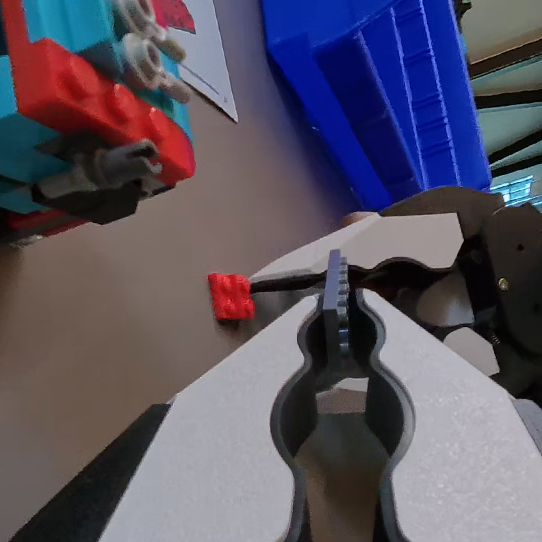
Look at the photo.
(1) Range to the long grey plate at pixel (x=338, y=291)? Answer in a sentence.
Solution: In this image, the depth of the long grey plate at pixel (x=338, y=291) is roughly 13.5 centimetres.
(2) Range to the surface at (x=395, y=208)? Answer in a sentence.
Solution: In this image, the depth of the surface at (x=395, y=208) is roughly 23.5 centimetres.
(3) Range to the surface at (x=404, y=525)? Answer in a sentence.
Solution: In this image, the depth of the surface at (x=404, y=525) is roughly 6.7 centimetres.
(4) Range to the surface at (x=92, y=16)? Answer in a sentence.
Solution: In this image, the depth of the surface at (x=92, y=16) is roughly 8.3 centimetres.
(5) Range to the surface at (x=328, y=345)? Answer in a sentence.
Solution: In this image, the depth of the surface at (x=328, y=345) is roughly 13.0 centimetres.
